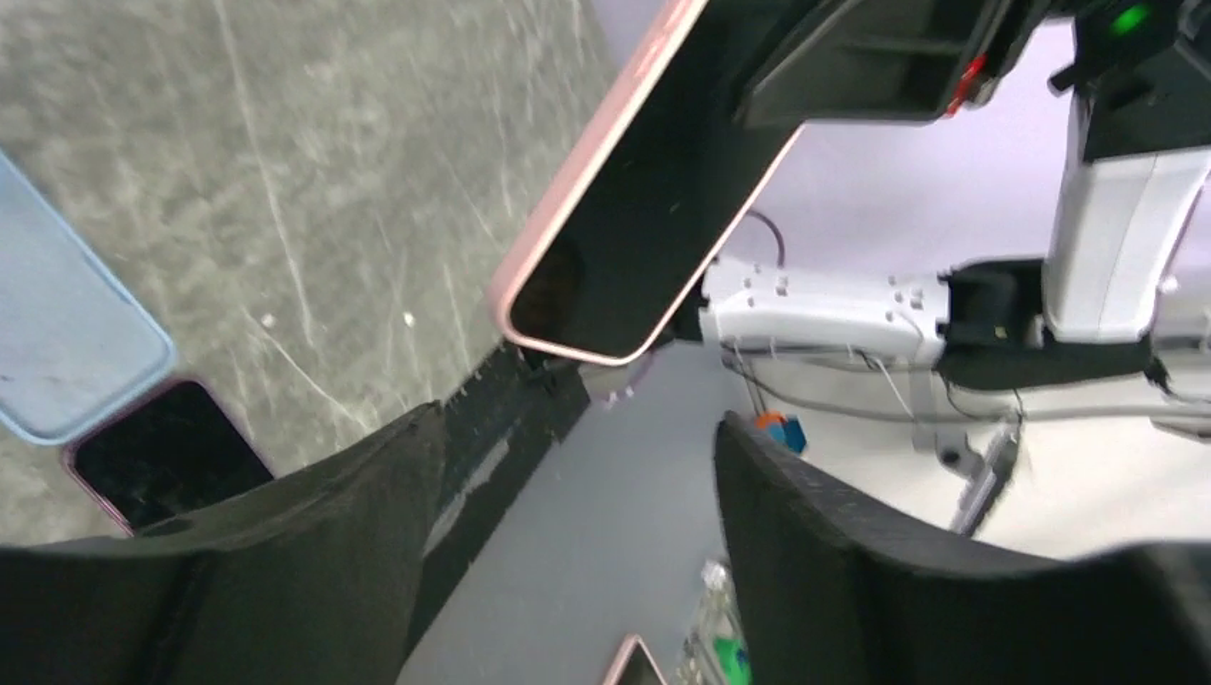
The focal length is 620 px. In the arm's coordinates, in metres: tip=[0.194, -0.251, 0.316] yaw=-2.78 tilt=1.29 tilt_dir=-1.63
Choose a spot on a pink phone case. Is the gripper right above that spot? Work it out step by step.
Pink phone case: at (633, 86)
Where the gripper would land: (136, 435)
Offset right in the picture ~ 0.001 m
Offset up in the picture ~ 0.084 m
Picture right, in the arm's axes = (cos(yaw), sin(yaw)) = (cos(-2.78), sin(-2.78)) = (-0.935, -0.354)
Picture up, in the arm's axes = (-sin(yaw), cos(yaw)) = (0.354, -0.935)
Move = offset right * picture right + offset up * picture up = 0.001 * (-0.935, -0.354) + 0.084 * (0.354, -0.935) = (0.029, -0.079) m
Target = tip + move = (0.194, -0.251) + (0.029, -0.079) = (0.223, -0.330) m
Length of the move = sqrt(0.029**2 + (-0.079)**2) = 0.084 m
Lined up (within 0.02 m)? 0.084 >= 0.02, so no
